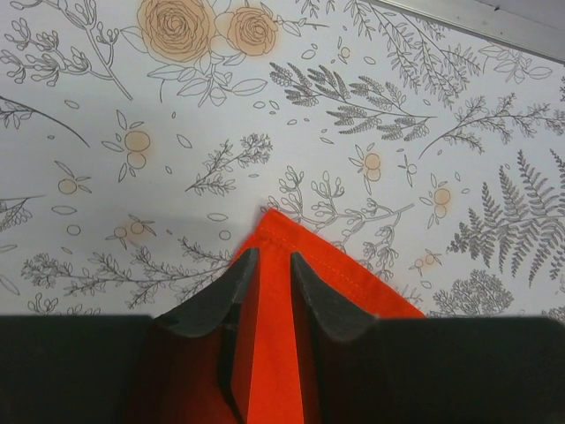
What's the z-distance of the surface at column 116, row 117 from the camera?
~18.0cm
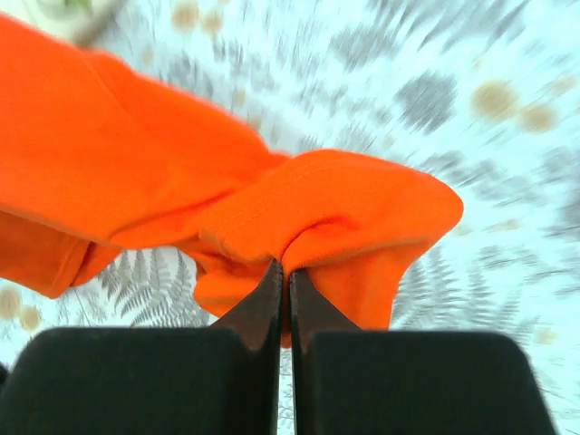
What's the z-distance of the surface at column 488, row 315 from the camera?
~30.6cm
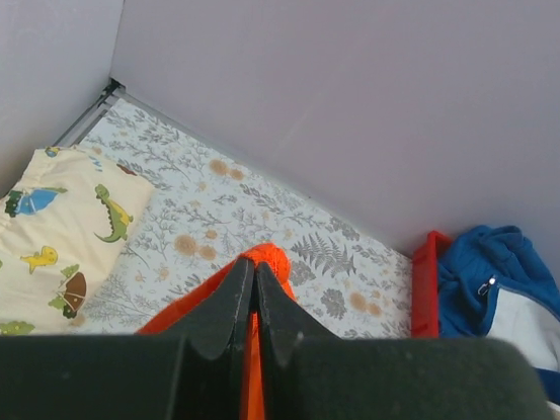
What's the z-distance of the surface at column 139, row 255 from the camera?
~61.9cm
